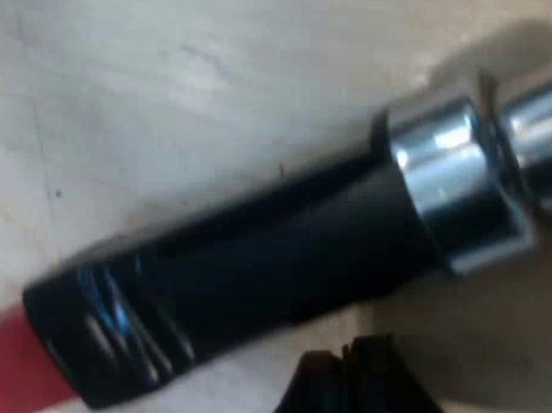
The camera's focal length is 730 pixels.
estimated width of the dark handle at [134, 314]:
0.020 m
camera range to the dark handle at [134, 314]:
0.113 m
